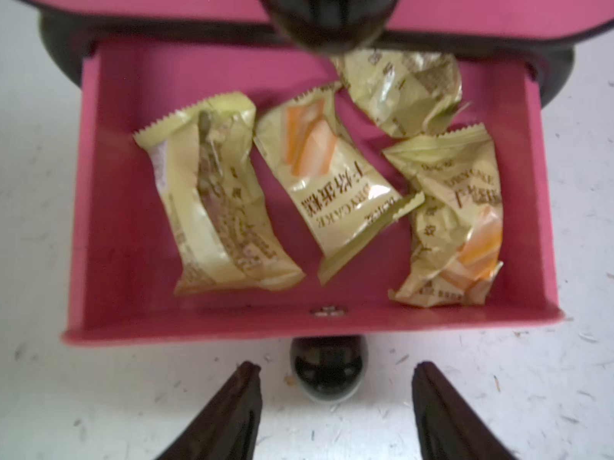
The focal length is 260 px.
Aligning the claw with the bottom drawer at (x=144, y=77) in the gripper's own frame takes 86 mm to the left and 93 mm up.
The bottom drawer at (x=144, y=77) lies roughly 143 mm from the fingertips.
